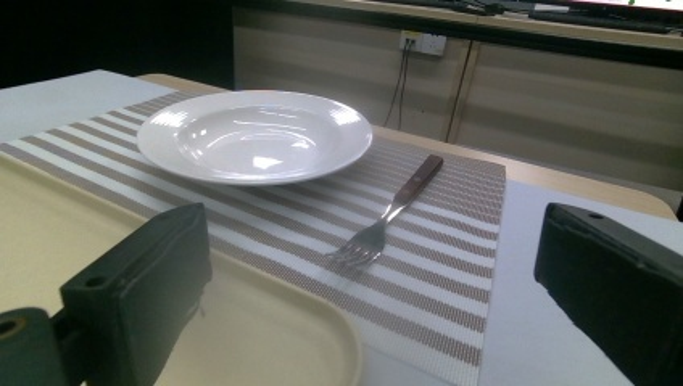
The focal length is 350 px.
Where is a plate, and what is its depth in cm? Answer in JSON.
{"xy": [242, 137], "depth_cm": 37.0}
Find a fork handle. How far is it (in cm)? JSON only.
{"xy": [427, 171], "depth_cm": 33.4}
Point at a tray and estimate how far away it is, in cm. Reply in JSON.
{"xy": [269, 336], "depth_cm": 17.9}
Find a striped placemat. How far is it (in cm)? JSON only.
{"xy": [413, 299], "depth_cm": 21.2}
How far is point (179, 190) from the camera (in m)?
0.290
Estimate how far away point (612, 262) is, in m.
0.065
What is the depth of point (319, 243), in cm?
24.8
